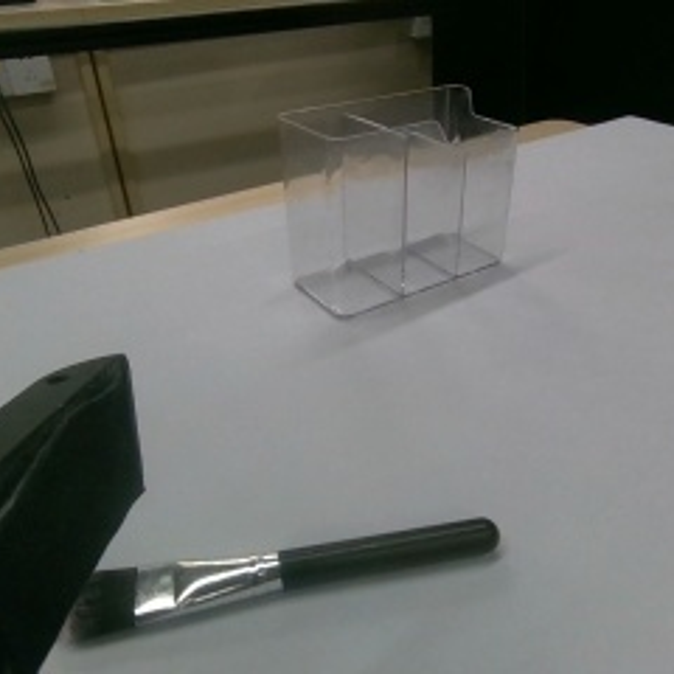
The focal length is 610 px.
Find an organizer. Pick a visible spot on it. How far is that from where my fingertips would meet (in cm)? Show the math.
Where the fingertips would meet: pixel (412, 378), depth ≈ 11.4 cm
Organizer: pixel (397, 161), depth ≈ 30.7 cm
Forward = object depth - fingertip depth = 30.7 - 11.4 = 19.3 cm
Right of the fingertips ≈ 0.9 cm
Down from the fingertips ≈ -9.6 cm
Distance = √(forward² + right² + down²) = √(19.3² + 0.9² + (-9.6)²) = 21.6 cm
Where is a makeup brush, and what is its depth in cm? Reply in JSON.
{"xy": [130, 596], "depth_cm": 19.2}
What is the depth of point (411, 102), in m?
0.36
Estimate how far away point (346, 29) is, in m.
1.61
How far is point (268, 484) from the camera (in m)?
0.24
